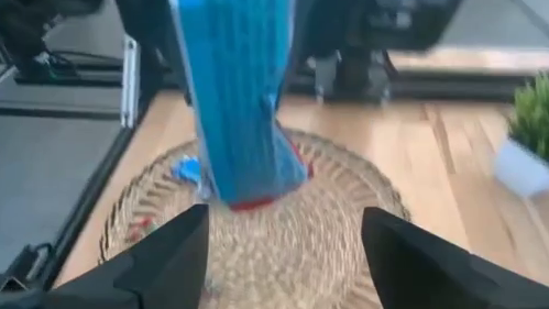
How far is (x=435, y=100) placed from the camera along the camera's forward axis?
0.64 metres

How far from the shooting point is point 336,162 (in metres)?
0.52

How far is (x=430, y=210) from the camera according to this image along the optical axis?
0.46m

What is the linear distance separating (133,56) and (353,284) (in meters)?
0.49

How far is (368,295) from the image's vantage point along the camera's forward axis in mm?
377

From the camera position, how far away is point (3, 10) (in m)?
0.57

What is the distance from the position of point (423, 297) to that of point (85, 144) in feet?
6.29

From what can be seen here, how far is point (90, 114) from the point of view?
1910 millimetres

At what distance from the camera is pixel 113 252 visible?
406 mm

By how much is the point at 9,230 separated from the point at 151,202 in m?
1.28

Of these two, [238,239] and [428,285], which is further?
[238,239]

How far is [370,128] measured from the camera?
1.916 feet

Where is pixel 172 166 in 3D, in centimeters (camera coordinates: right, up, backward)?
(-14.9, -1.7, -51.1)

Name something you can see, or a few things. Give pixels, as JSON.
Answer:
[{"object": "bar", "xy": [237, 91]}]

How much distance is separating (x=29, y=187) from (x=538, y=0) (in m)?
3.75

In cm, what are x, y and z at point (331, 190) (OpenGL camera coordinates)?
(7.6, -4.9, -48.3)

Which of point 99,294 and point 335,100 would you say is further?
point 335,100

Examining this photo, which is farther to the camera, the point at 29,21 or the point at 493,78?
the point at 493,78
